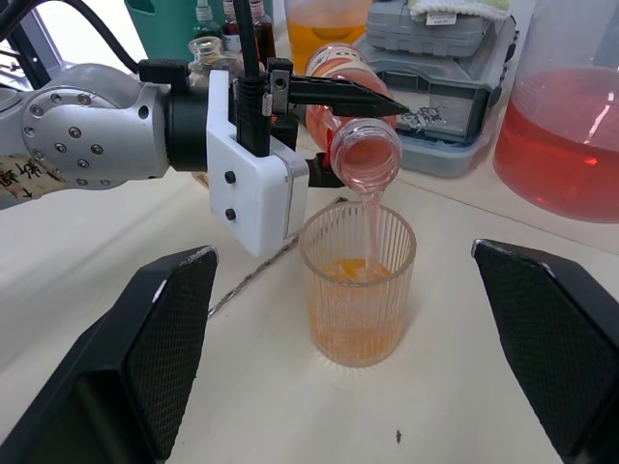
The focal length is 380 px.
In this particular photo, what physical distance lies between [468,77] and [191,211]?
298 millimetres

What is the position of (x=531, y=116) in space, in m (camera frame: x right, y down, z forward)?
(0.192, -0.098, 0.325)

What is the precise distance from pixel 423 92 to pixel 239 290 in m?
0.256

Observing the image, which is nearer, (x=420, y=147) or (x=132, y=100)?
(x=132, y=100)

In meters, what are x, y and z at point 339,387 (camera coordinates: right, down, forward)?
(0.020, 0.105, 0.252)

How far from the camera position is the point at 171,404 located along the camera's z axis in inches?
2.85

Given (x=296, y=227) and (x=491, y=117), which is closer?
(x=296, y=227)

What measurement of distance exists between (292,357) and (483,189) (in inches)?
9.99

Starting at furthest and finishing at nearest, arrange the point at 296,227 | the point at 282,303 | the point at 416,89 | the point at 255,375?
the point at 416,89, the point at 282,303, the point at 255,375, the point at 296,227

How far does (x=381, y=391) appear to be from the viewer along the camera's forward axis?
9.75 inches

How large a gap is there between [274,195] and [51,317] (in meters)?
0.254

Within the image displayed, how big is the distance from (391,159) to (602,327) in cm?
15.4

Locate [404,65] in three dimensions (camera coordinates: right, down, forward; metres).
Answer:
(0.095, -0.164, 0.377)

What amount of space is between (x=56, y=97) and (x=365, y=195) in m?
0.166

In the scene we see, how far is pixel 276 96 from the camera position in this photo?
7.18 inches

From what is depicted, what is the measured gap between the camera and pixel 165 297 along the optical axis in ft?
0.229

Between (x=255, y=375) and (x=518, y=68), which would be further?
(x=518, y=68)

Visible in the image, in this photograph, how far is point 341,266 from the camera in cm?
25.8

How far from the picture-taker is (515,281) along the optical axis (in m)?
0.083

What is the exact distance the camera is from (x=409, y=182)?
1.301ft

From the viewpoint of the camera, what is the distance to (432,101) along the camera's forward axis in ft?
1.216

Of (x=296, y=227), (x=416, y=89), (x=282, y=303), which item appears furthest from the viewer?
(x=416, y=89)

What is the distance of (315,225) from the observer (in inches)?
9.12
